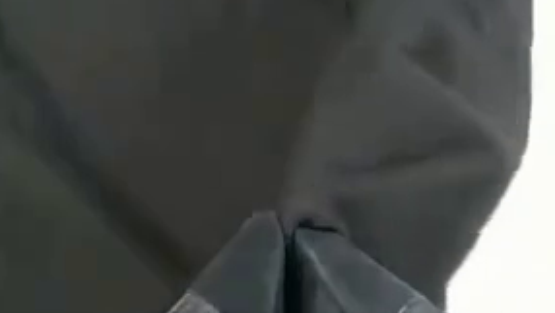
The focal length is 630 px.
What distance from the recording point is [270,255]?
0.09m

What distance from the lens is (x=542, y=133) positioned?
0.29 meters

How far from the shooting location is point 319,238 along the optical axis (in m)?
0.10

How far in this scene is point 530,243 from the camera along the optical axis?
281 millimetres
